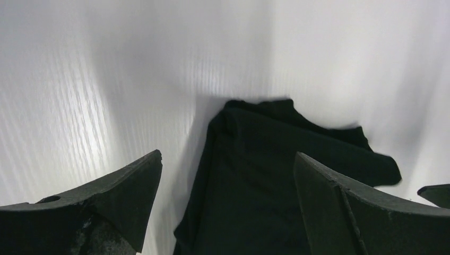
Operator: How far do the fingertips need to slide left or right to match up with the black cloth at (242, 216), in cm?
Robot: right by 1.7
